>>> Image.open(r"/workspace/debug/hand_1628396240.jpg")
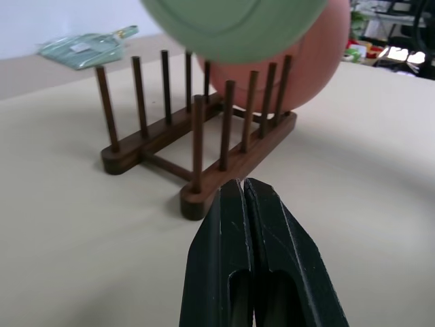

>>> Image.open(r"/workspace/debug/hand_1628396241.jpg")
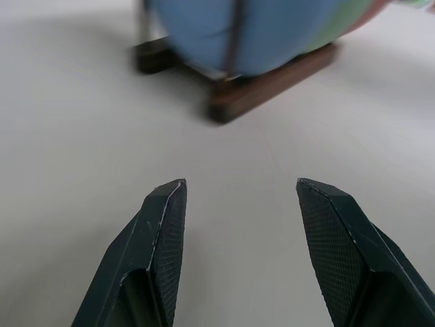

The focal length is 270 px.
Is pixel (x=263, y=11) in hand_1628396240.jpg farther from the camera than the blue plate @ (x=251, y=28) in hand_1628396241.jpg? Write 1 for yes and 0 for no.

1

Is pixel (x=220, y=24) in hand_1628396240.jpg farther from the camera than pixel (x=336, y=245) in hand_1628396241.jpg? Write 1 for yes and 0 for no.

1

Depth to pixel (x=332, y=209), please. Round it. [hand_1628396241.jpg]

7 cm

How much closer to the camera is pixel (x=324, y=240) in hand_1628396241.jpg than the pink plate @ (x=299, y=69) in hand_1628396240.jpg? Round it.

20 cm

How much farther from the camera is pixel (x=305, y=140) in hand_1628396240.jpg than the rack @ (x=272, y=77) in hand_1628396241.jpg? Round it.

9 cm

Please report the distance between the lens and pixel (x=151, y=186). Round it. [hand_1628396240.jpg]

24 cm

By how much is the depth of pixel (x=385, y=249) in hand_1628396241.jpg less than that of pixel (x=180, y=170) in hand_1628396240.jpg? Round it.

18 cm

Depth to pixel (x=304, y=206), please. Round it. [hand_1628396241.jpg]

10 cm

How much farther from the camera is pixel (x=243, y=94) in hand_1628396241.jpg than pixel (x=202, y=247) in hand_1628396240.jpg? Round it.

15 cm

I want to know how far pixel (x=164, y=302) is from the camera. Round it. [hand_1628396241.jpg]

7 cm

